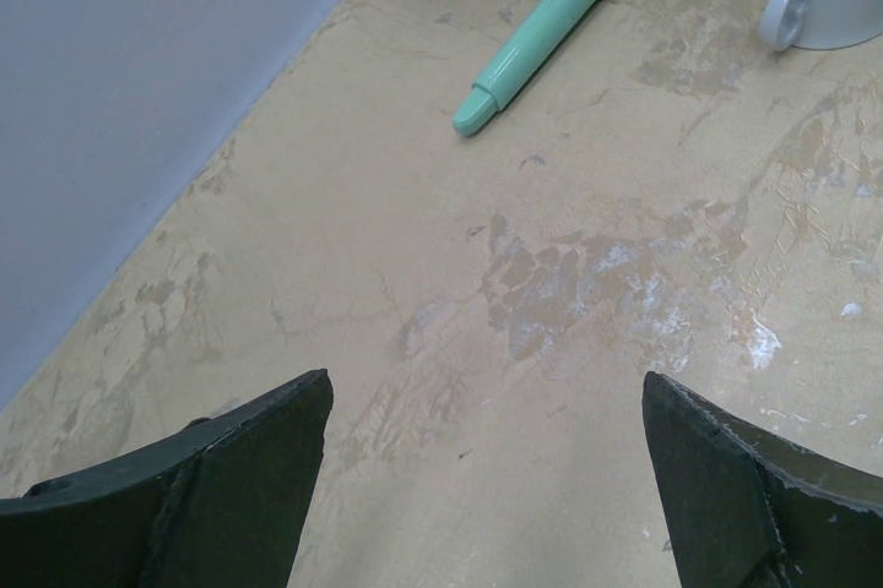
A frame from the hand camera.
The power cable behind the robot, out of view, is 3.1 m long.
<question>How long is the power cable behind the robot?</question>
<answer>3.1 m</answer>
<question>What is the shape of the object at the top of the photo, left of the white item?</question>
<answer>Long and cylindrical</answer>
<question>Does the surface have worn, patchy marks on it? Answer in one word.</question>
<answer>Yes</answer>
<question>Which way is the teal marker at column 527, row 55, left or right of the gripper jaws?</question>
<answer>right</answer>
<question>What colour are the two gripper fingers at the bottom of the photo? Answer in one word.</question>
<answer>Black</answer>
